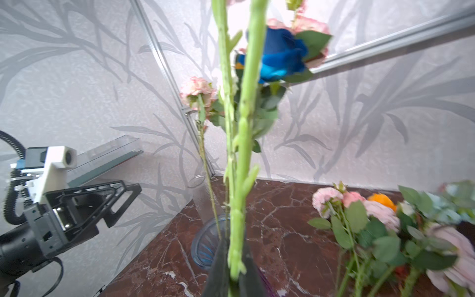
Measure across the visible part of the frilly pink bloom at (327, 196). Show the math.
True size ≈ 6.9 cm
Edge pixels: (317, 210), (334, 188)
Size in pixels = √((334 - 317)² + (210 - 188)²) = 28 px
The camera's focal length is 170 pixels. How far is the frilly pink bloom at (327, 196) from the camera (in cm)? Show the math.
Distance = focal length · true size / size in pixels = 170 · 6.9 / 28 = 41.9 cm
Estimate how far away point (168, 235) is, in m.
0.680
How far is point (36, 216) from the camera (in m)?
0.199
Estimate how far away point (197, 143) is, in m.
0.963
